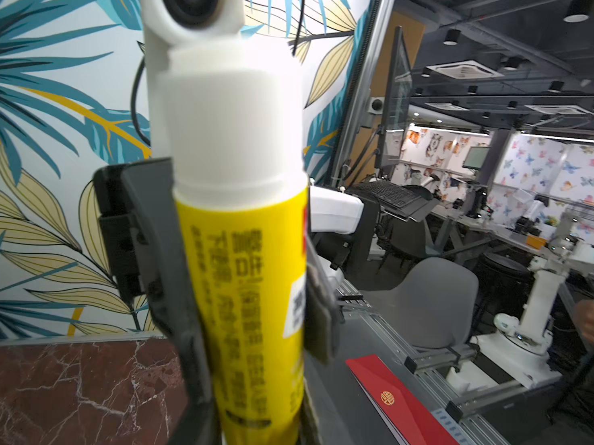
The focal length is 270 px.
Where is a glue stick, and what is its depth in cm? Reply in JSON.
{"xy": [229, 82], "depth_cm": 3.5}
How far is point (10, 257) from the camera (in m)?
0.55
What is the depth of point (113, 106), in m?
0.51
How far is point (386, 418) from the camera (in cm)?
54.9
